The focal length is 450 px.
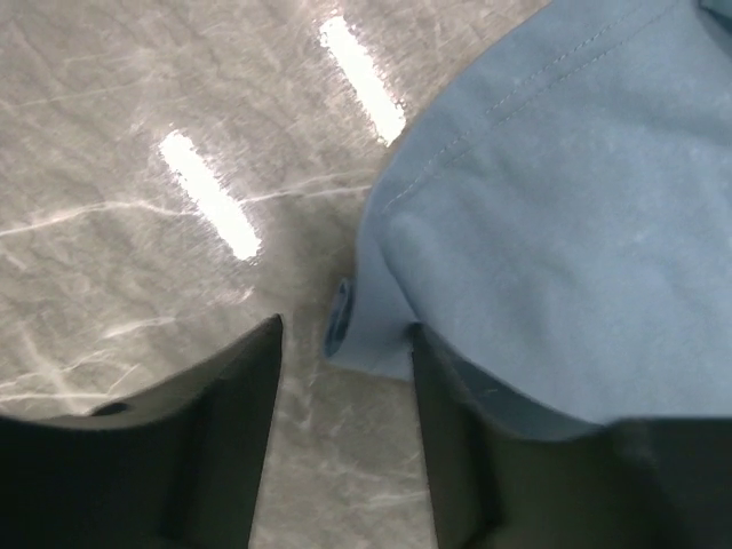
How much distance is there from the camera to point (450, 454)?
0.081 m

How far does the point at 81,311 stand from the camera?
16.3 centimetres

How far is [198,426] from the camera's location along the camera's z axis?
7.5 centimetres

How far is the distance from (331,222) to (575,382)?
117 millimetres

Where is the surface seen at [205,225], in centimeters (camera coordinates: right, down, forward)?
(-5.6, -1.8, 15.8)

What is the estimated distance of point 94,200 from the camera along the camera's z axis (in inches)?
6.07

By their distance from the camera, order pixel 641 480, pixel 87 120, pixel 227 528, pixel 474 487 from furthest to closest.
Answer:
pixel 87 120 → pixel 227 528 → pixel 474 487 → pixel 641 480

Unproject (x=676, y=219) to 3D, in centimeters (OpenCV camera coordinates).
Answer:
(11.8, -2.2, 16.7)

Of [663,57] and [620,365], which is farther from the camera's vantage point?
[620,365]

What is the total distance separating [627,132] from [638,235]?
0.038 meters

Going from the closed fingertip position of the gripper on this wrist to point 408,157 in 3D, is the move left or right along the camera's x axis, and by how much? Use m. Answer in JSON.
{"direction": "right", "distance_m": 0.021}

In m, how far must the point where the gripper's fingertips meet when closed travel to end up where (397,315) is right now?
0.024

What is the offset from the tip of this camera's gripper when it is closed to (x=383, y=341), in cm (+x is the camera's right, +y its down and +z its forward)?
(1.3, 0.6, 1.5)

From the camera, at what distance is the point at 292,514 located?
0.187 m

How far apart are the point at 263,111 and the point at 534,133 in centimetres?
9.4

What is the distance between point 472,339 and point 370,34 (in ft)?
0.374

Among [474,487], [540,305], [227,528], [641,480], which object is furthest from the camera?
[540,305]

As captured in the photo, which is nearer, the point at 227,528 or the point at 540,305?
the point at 227,528

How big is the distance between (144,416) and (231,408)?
0.024 metres

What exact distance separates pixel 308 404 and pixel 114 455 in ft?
0.425

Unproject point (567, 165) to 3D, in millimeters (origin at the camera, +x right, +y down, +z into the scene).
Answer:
(73, -40, 160)

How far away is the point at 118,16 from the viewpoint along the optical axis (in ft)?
0.466

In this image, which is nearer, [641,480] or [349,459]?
[641,480]

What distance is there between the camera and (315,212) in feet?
0.522

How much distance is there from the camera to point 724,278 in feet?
0.569

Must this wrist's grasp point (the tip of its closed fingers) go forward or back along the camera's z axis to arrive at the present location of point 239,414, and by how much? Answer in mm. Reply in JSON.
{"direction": "back", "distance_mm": 52}

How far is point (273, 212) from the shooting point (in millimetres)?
158
